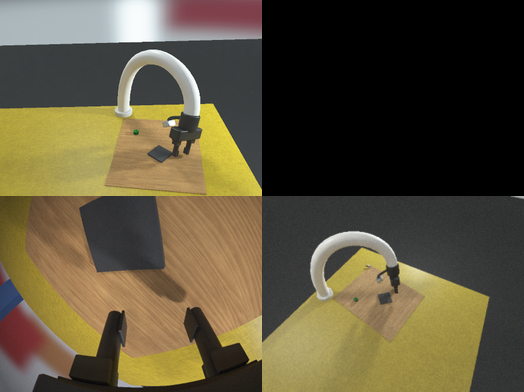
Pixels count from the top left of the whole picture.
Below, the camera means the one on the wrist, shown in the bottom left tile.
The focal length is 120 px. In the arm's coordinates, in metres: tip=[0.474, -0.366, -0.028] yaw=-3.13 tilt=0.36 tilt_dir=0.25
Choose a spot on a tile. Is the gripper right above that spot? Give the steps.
Tile: at (124, 233)
Going straight down, the gripper lands at: (162, 301)
Error right in the picture: about -0.033 m
Error up in the picture: about 0.069 m
Picture right, in the arm's axes = (cos(yaw), sin(yaw)) = (cos(-3.13), sin(-3.13)) = (-1.000, -0.012)
Picture up, in the arm's axes = (-sin(yaw), cos(yaw)) = (0.012, -1.000)
Move = error right * picture right + error up * picture up = -0.033 * (-1.000, -0.012) + 0.069 * (0.012, -1.000) = (0.034, -0.069) m
New position = tip + move = (0.474, -0.366) + (0.034, -0.069) = (0.508, -0.435) m
Distance to move = sqrt(0.034^2 + (-0.069)^2) = 0.077 m
Lined up (within 0.02 m)? 0.077 >= 0.02, so no
